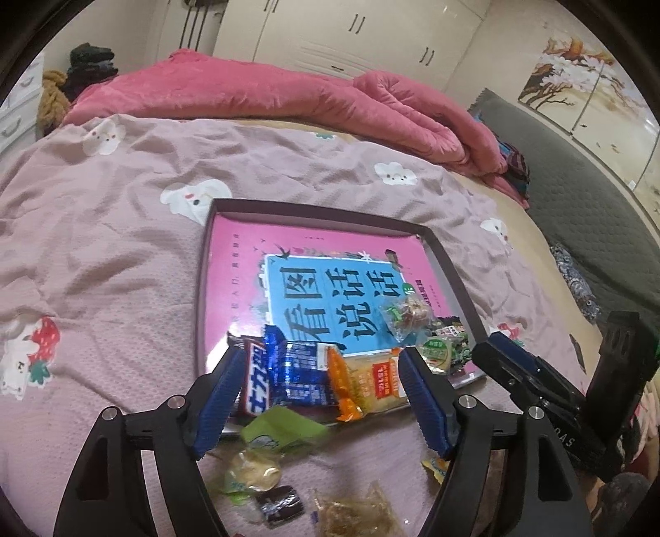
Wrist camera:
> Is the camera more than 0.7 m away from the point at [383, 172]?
No
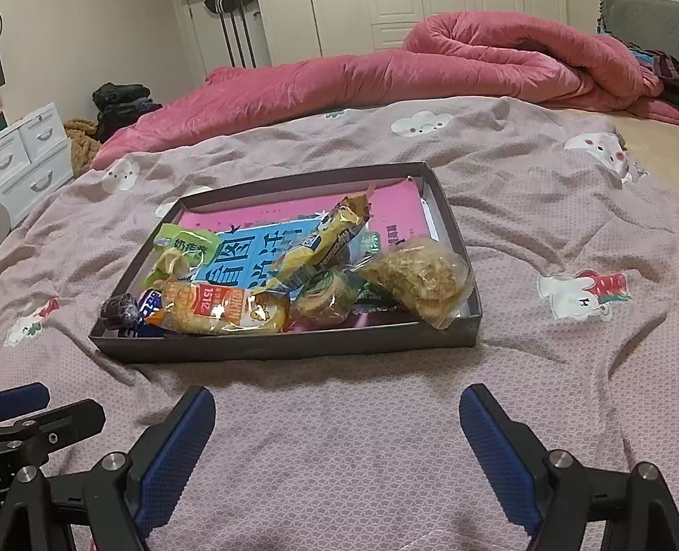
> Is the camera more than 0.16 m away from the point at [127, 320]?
Yes
